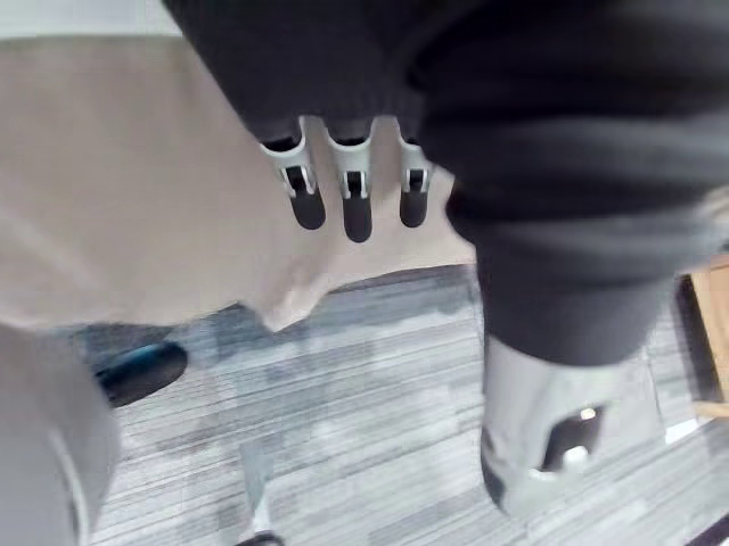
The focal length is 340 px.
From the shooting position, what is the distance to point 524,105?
0.049 meters

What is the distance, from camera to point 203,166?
0.529ft

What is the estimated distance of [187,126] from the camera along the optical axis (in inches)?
5.91

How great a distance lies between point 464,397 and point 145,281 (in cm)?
63.4

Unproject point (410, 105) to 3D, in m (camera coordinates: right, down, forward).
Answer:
(0.007, -0.033, 0.064)

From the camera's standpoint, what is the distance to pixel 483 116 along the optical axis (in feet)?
0.173

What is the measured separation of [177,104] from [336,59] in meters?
0.117

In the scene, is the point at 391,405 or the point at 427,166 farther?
the point at 391,405

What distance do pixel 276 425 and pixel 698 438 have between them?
3.701 ft

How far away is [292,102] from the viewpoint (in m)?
0.073

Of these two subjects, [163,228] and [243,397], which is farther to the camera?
[243,397]

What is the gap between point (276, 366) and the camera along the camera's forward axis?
0.564 meters

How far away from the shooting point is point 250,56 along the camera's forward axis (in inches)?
2.52

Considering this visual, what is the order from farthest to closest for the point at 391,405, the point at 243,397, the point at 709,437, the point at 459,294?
the point at 709,437 > the point at 459,294 > the point at 391,405 > the point at 243,397

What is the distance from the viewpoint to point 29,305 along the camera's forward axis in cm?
16.1

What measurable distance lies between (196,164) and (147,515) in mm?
535

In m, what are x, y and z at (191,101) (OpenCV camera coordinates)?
(-0.076, -0.076, 0.145)

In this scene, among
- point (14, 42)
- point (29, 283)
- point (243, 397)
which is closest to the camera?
point (14, 42)

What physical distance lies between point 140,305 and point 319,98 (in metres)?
0.171

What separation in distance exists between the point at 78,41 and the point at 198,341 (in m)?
0.470

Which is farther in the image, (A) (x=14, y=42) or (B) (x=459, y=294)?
(B) (x=459, y=294)

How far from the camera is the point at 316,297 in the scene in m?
0.231

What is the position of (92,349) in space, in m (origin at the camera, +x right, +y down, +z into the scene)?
(-0.386, 0.094, 0.476)
